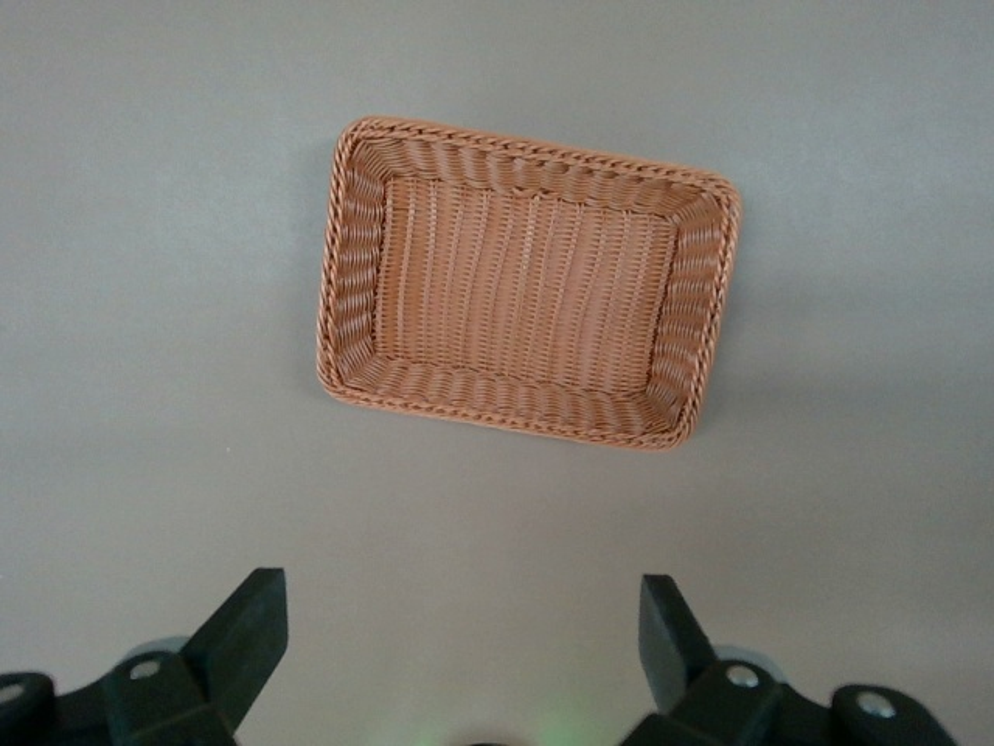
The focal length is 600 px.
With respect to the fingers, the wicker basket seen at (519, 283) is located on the right.
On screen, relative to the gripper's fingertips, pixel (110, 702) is lower.
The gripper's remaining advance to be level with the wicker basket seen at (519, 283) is 42.3 cm.
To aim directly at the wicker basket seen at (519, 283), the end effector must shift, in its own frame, up.
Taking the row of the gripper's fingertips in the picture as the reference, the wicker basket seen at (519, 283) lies above it.
